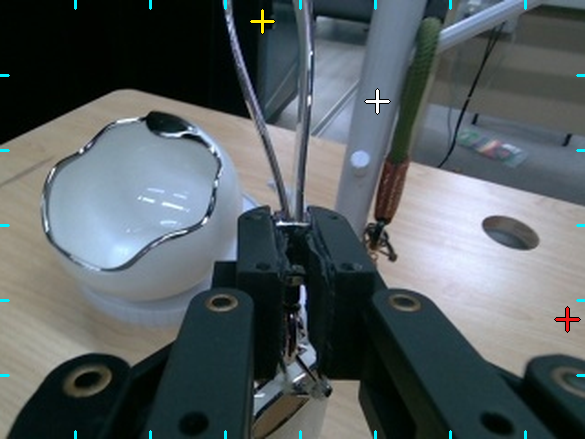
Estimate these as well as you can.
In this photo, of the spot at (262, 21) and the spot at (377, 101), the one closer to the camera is the spot at (377, 101).
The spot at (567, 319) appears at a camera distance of 12.6 inches.
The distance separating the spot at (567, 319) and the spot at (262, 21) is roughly 52.9 inches.
